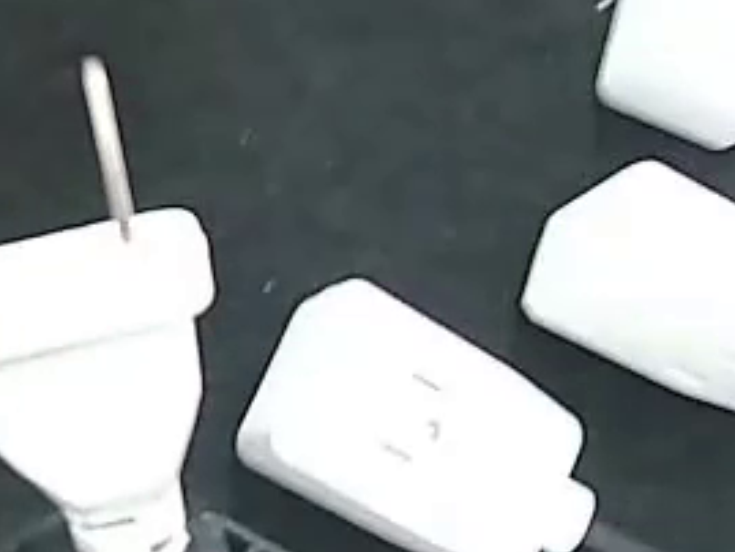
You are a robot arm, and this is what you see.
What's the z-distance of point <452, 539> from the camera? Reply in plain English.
0.189 m or so.

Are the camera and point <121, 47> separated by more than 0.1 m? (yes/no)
yes

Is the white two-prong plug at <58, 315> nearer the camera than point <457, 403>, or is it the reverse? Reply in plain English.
The white two-prong plug at <58, 315>, by the look of it.

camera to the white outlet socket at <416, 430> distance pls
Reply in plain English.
Its depth is about 0.188 m.

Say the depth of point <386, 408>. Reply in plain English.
0.187 m.

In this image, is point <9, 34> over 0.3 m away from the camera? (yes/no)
no

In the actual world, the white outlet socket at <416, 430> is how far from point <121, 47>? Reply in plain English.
I'd say 0.078 m.

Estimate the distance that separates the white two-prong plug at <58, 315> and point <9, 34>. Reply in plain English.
About 0.114 m.

